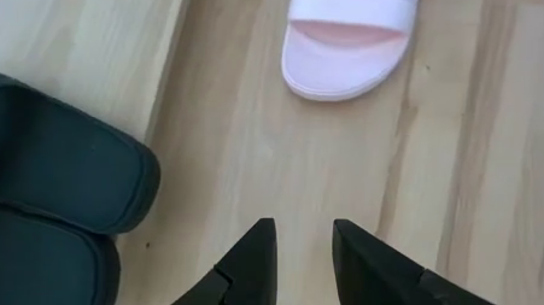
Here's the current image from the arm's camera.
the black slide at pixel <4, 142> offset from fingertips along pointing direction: 186mm
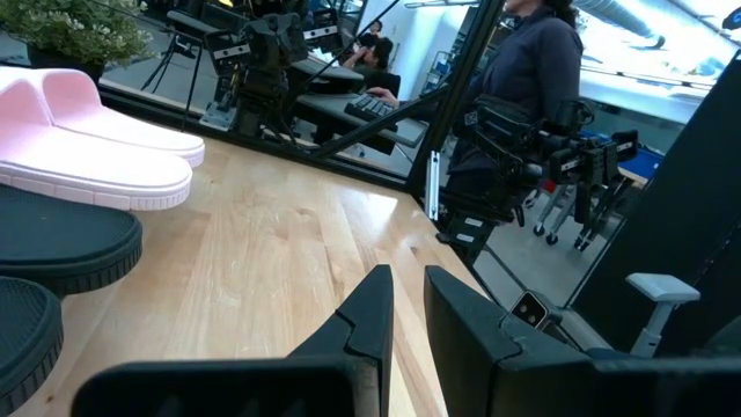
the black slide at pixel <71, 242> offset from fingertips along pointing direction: 95mm
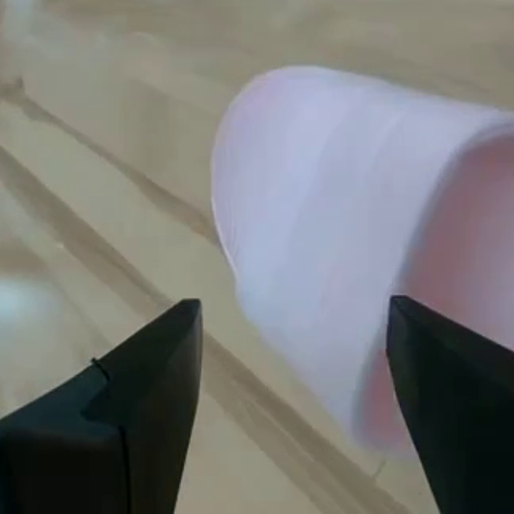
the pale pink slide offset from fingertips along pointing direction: 26mm
